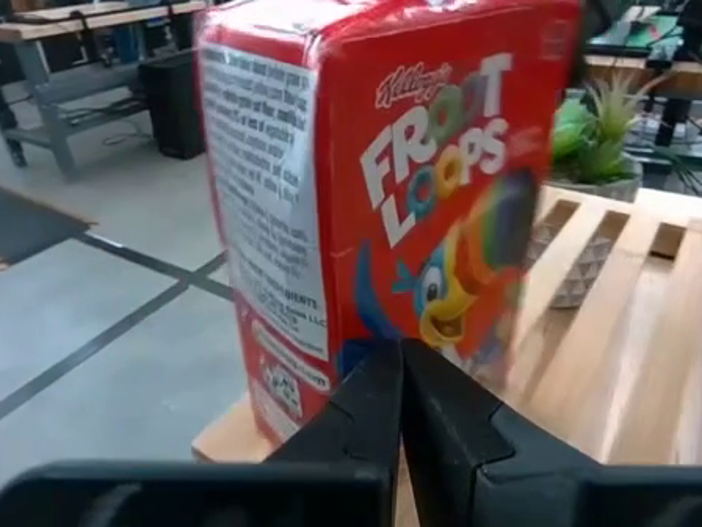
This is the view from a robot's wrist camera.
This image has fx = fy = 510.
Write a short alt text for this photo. Robot gripper at a red cereal box
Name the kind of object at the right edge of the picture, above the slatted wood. A green potted plant
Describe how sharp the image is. Somewhat blurry and soft
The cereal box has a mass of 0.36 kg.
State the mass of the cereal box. The cereal box has a mass of 0.36 kg.
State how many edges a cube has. A cube has 12 edges.
What distance separates the box at x=386, y=192 from the camera, in millimetres? roughly 102 mm
